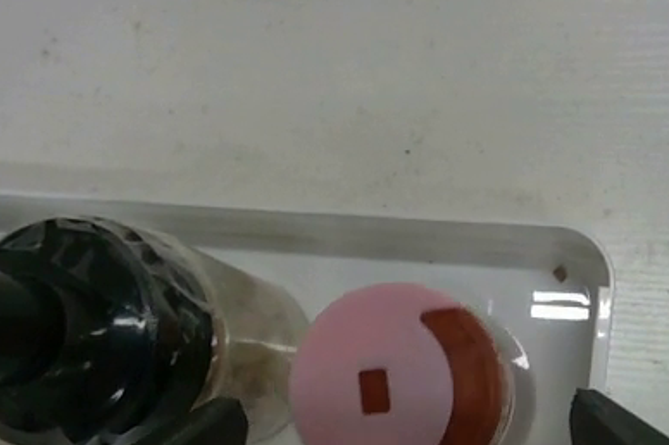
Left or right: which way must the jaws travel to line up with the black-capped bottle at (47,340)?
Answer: It's left for the black-capped bottle at (47,340).
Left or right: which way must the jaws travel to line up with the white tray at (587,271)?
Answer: It's right for the white tray at (587,271).
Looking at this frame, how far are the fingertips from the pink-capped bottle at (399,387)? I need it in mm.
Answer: Around 9 mm, I'd say.
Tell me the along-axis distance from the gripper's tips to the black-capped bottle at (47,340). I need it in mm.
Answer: Approx. 5 mm.
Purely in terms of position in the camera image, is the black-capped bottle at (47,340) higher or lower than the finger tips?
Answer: In the camera image, the black-capped bottle at (47,340) appears higher than the finger tips.
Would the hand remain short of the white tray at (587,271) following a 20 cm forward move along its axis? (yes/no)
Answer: no
